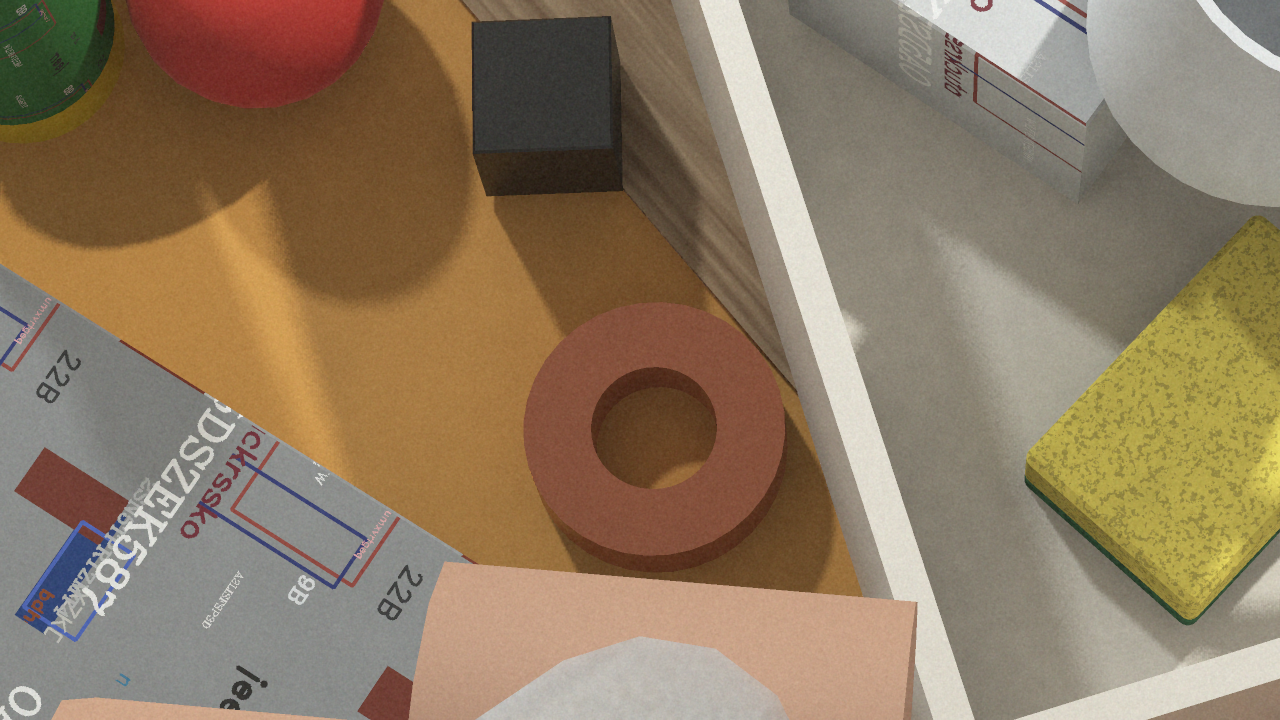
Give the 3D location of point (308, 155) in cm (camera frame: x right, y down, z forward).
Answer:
(-8.8, -5.4, 109.2)

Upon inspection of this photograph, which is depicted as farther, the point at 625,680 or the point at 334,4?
the point at 334,4

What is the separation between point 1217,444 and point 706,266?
0.467 ft

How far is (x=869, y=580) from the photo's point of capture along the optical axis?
100.0 cm

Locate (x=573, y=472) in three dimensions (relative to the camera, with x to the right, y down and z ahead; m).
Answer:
(-0.017, 0.028, 1.044)

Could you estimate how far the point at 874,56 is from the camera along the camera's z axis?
3.524ft

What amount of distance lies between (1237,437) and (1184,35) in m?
0.135

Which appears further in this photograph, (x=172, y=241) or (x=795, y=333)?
(x=172, y=241)

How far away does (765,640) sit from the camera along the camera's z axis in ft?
2.670

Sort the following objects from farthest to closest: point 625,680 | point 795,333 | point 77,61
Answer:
point 77,61 → point 795,333 → point 625,680

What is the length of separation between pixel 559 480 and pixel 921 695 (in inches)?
5.71

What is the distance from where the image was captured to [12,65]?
3.427 feet

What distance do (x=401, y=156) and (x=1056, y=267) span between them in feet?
0.573

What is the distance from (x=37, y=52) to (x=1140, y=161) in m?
0.285

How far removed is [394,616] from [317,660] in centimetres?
2.1

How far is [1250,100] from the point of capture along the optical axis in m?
0.933

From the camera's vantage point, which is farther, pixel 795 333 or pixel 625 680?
pixel 795 333

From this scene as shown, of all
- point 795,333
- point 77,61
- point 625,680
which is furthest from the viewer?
point 77,61

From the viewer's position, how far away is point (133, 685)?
99.6 cm

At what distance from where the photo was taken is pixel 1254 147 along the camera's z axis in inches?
37.91

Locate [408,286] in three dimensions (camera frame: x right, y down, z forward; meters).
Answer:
(-0.061, -0.019, 1.080)

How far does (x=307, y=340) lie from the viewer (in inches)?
42.45

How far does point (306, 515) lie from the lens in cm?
100.5
